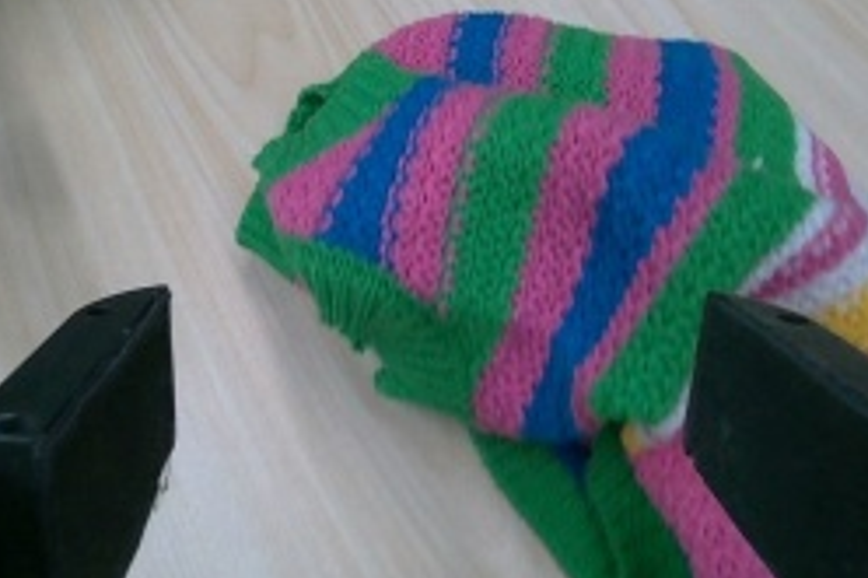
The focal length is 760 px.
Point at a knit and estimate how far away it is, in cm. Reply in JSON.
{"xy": [540, 176], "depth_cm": 15.7}
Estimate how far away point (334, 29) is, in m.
0.27
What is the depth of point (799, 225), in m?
0.14
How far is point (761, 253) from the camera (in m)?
0.15
